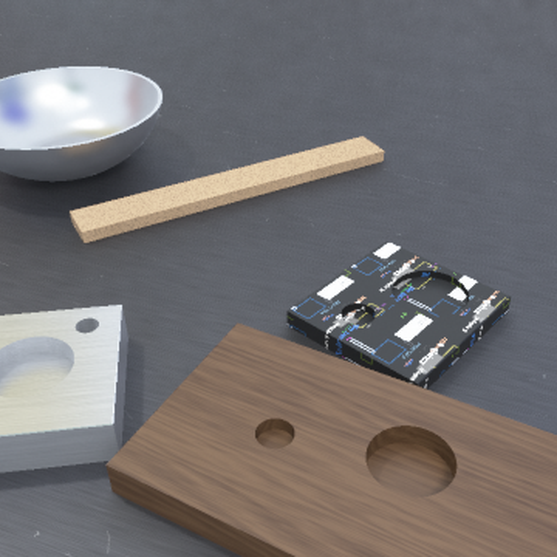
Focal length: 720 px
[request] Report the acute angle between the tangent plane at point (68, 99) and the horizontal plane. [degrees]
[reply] 52°
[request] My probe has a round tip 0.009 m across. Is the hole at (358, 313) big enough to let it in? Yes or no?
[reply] yes
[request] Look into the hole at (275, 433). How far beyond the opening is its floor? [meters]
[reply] 0.007 m
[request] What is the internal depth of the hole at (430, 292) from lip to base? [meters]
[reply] 0.005 m
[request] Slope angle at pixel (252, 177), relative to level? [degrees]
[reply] 1°
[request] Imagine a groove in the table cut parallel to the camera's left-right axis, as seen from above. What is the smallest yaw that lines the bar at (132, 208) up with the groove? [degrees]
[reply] 28°
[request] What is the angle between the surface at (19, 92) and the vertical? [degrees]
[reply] 24°
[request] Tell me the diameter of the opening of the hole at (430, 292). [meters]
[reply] 0.044 m
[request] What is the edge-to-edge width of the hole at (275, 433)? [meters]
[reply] 0.018 m
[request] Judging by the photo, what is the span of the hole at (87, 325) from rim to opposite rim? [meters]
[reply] 0.012 m
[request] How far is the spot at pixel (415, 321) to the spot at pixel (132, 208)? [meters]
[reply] 0.219 m
